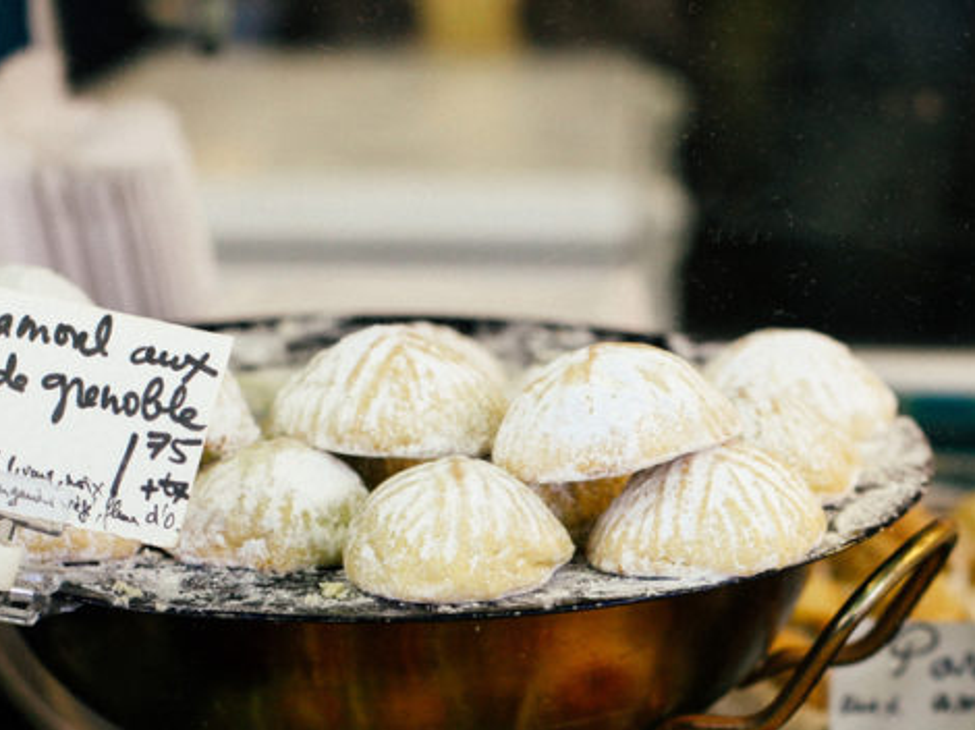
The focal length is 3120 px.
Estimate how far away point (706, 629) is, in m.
0.848
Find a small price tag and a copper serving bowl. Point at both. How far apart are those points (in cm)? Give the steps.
Small price tag: at (36, 409), depth ≈ 80.9 cm
Copper serving bowl: at (432, 672), depth ≈ 82.0 cm
Offset in the image plane ≈ 12.3 cm
Depth offset = 82.0 - 80.9 = 1.1 cm
Distance = sqrt(offset in the image plane^2 + depth offset^2) = sqrt(12.3^2 + 1.1^2) = 12.3 cm
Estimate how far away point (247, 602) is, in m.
0.786
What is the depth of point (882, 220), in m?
1.049
